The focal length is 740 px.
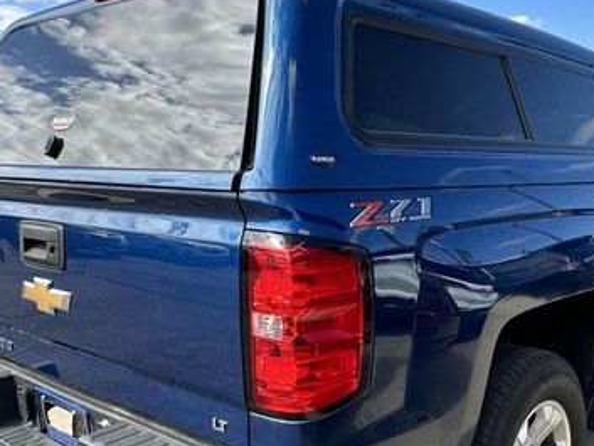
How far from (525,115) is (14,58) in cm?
195

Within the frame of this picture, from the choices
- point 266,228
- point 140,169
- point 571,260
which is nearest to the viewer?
point 266,228

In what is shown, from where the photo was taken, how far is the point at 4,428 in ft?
8.95

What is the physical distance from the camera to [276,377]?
1.83 m

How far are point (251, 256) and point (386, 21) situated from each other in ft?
2.87

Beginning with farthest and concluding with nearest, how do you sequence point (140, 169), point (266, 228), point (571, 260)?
point (571, 260)
point (140, 169)
point (266, 228)

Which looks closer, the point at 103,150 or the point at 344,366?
the point at 344,366

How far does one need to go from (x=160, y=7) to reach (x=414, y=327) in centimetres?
125

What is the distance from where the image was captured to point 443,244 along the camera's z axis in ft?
6.86

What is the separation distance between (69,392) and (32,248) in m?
0.49

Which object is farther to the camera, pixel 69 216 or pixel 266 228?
pixel 69 216

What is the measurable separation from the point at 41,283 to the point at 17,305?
0.73 feet

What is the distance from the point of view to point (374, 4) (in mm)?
2188

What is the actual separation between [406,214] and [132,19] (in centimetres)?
111

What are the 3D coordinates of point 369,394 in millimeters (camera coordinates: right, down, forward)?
(189, 449, 1896)

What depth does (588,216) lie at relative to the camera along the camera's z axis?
2.79m

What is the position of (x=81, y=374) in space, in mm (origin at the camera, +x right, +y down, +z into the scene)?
(-694, 493, 2434)

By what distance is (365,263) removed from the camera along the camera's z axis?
6.14ft

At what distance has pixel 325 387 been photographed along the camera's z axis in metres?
1.83

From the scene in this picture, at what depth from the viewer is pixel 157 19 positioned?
2356 mm

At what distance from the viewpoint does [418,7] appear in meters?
2.36

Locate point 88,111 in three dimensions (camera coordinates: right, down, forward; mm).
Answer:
(-656, -348, 2444)

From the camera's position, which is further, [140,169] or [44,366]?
[44,366]
